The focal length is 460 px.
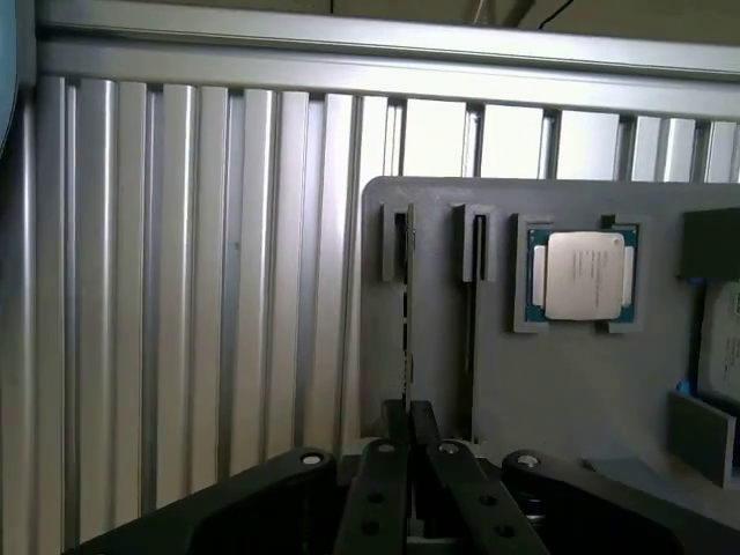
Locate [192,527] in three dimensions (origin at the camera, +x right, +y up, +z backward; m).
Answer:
(-0.030, -0.042, -0.077)

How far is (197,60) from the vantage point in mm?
222

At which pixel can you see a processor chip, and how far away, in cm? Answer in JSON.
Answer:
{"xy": [578, 274], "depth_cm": 21.3}

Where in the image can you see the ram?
[407,301]

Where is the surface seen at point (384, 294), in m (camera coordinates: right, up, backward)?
(0.008, -0.006, -0.227)

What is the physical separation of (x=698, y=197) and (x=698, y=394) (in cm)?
9.9

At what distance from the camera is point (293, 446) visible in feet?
0.779

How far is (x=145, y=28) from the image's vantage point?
0.711 ft

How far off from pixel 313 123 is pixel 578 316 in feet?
0.526

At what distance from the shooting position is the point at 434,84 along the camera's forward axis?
0.742ft

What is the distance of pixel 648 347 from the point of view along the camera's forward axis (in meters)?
0.231

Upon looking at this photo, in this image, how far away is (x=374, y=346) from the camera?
0.753 ft

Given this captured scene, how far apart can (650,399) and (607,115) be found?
148 mm

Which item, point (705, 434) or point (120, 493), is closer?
point (705, 434)

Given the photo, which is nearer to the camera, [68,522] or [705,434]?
[705,434]

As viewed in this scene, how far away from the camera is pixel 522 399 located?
23.1cm

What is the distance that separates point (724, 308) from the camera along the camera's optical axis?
0.211 meters

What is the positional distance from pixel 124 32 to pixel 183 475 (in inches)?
8.85
